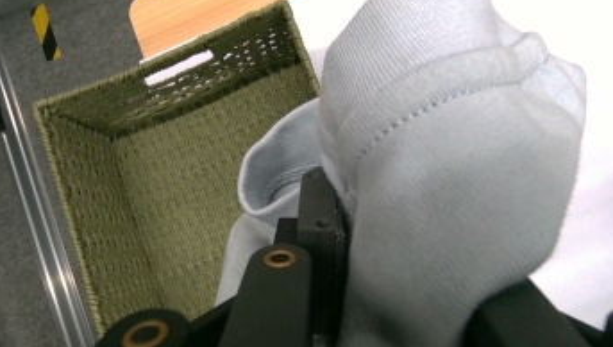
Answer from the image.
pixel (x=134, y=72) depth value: 374 millimetres
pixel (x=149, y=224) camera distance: 457 millimetres
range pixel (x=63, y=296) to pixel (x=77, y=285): 44 millimetres
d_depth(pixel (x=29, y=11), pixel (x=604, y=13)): 802 millimetres
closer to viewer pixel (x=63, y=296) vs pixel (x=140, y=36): pixel (x=140, y=36)
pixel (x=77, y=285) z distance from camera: 1133 millimetres
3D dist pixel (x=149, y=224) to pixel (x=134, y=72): 178 millimetres
